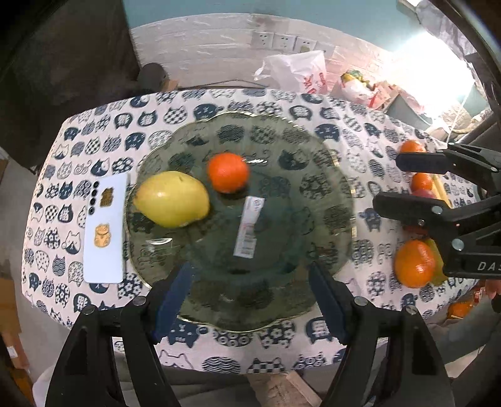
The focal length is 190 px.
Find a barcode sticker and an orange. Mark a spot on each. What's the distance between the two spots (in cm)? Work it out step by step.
Barcode sticker: at (248, 230), depth ≈ 22.2 cm
Orange: at (228, 172), depth ≈ 20.1 cm
Offset in the image plane ≈ 6.7 cm
Depth offset = 22.2 - 20.1 = 2.1 cm
Straight-line distance = √(offset in the image plane² + depth offset²) = √(6.7² + 2.1²) = 7.0 cm
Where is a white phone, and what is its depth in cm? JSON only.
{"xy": [104, 231], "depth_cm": 20.4}
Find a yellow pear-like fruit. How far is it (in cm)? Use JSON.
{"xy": [172, 198], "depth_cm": 17.2}
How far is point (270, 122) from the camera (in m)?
0.225
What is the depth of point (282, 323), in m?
0.181
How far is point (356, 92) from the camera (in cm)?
51.2
